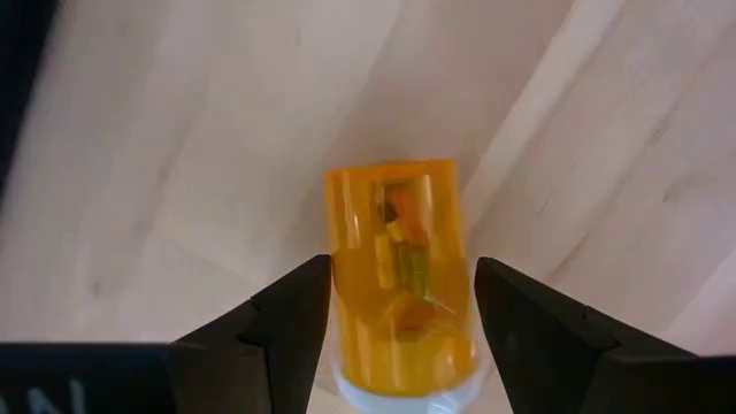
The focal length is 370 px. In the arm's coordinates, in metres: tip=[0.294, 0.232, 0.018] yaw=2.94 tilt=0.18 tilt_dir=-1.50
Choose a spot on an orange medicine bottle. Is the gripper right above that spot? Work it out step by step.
Orange medicine bottle: pixel (401, 270)
Going straight down, the gripper lands at: (405, 275)
Error right in the image: about -0.001 m
Error up in the image: about 0.004 m
Image right, in the arm's axes = (cos(yaw), sin(yaw)) = (cos(2.94), sin(2.94)) = (-0.980, 0.200)
Image up, in the arm's axes = (-sin(yaw), cos(yaw)) = (-0.200, -0.980)
Move = error right * image right + error up * image up = -0.001 * (-0.980, 0.200) + 0.004 * (-0.200, -0.980) = (0.000, -0.004) m
New position = tip + move = (0.294, 0.232) + (0.000, -0.004) = (0.294, 0.228) m
Distance to move = sqrt(0.000^2 + (-0.004)^2) = 0.004 m
Lined up (within 0.02 m)? 0.004 < 0.02, so yes
